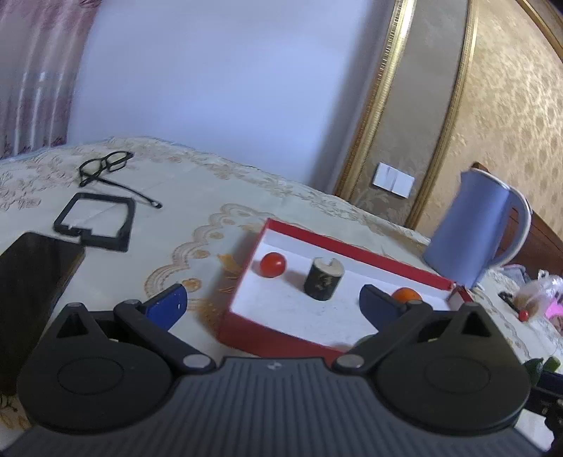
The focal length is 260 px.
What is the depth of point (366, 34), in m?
0.80
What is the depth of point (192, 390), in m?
0.05
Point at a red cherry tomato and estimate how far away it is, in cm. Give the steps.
Position in the image: (272, 264)
Opposite edges: (259, 264), (286, 264)
Size in pixels = 286 − 259 = 27 px
Physical size ≈ 2.8 cm
Depth = focal length × physical size ÷ size in pixels = 260 × 2.8 ÷ 27 = 27.0 cm
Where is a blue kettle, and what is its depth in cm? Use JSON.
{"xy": [462, 248], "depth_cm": 41.8}
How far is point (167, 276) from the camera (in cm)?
22.1
